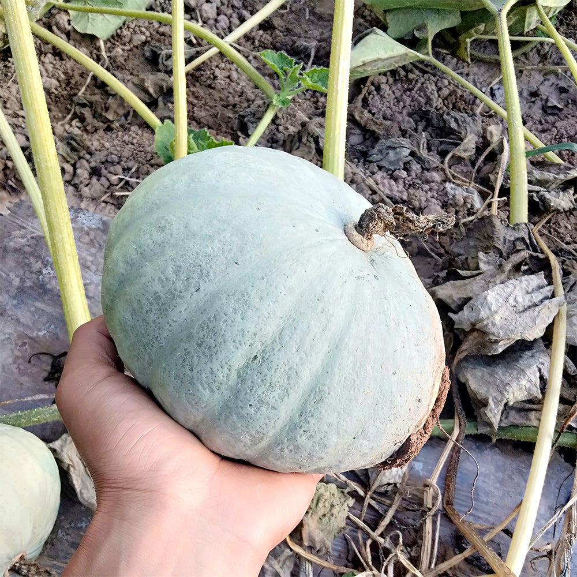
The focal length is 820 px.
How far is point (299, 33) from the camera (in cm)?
86.2
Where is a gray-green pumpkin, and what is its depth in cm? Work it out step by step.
Location: (270, 312)
Edge pixels: (132, 194), (411, 432)
Size in the image = sqrt((411 - 132)**2 + (432 - 194)**2) = 367 px
Real size ~ 19.4 cm
Distance from the camera = focal length * real size / size in the image = 820 * 19.4 / 367 = 43.3 cm
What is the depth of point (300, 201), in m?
0.46
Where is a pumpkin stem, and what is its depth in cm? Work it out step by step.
Location: (394, 222)
Edge pixels: (344, 229), (454, 217)
Size in the image = sqrt((454 - 344)**2 + (229 - 217)**2) = 111 px
Real size ~ 6.0 cm
Distance from the camera = focal length * real size / size in the image = 820 * 6.0 / 111 = 44.3 cm
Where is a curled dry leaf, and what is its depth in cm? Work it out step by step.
Location: (509, 314)
Edge pixels: (456, 328), (563, 296)
Size in the image = sqrt((563 - 456)**2 + (328 - 296)**2) = 112 px
Real size ~ 8.4 cm
Distance from the camera = focal length * real size / size in the image = 820 * 8.4 / 112 = 61.5 cm
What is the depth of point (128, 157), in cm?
77.9
